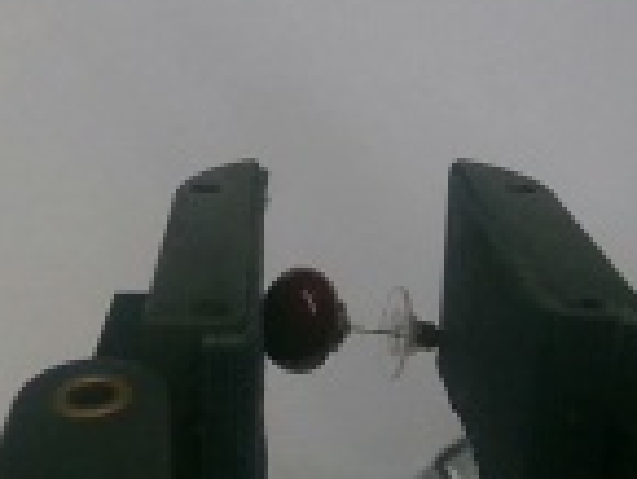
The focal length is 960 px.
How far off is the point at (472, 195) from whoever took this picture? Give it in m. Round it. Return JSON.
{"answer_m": 0.10}

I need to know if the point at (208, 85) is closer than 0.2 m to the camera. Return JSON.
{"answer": false}

